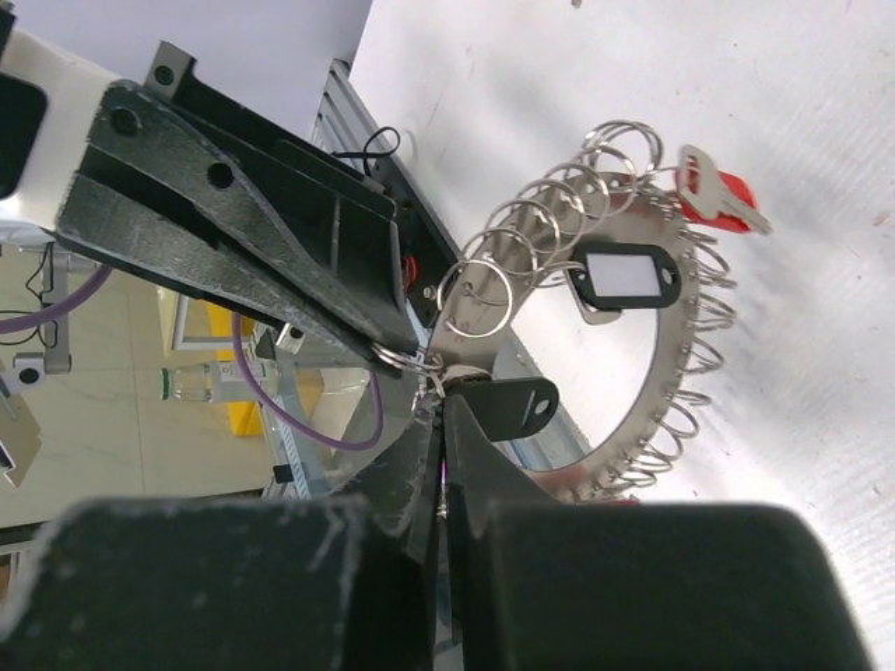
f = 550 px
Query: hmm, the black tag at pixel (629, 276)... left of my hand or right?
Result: right
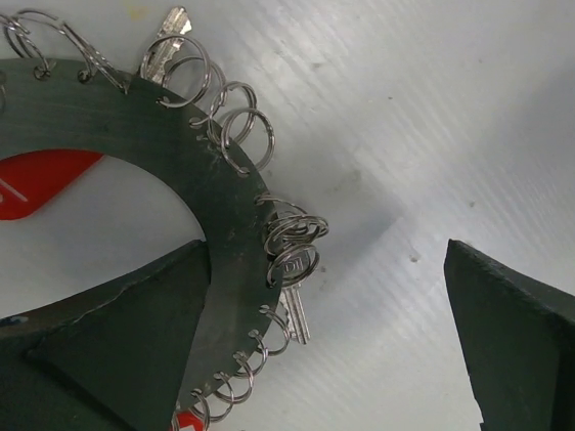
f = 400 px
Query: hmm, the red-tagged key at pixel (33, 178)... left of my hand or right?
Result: left
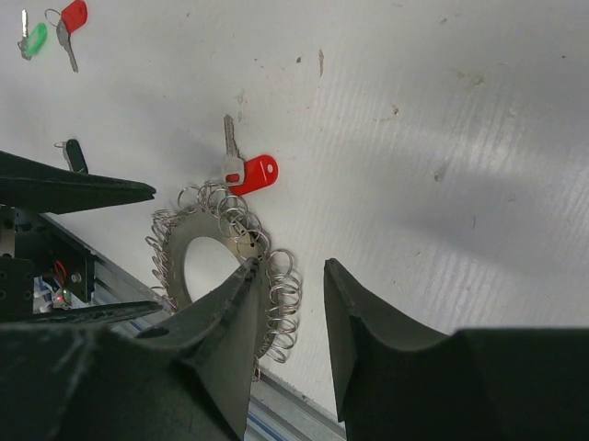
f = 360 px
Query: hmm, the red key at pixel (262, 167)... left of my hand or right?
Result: left
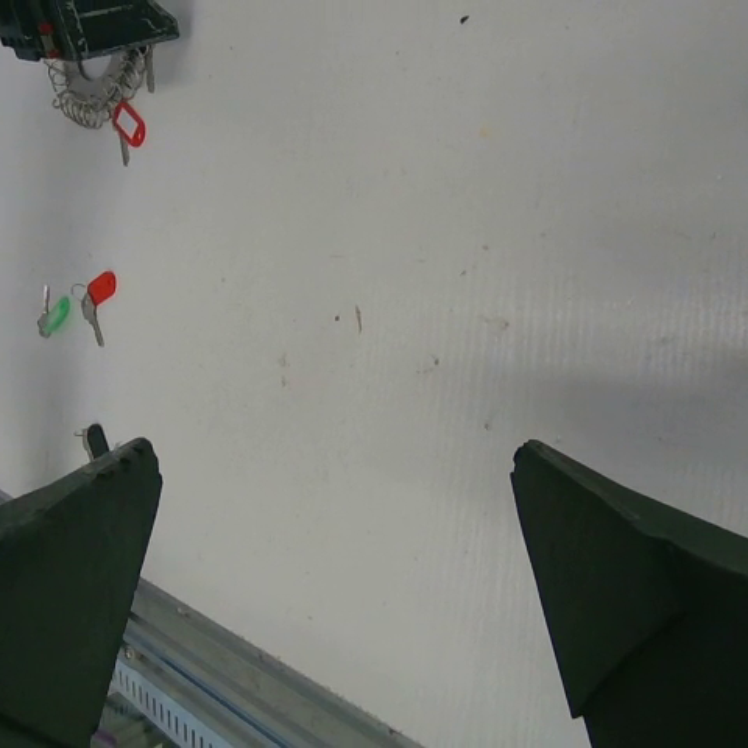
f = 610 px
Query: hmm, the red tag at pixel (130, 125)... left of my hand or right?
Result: left
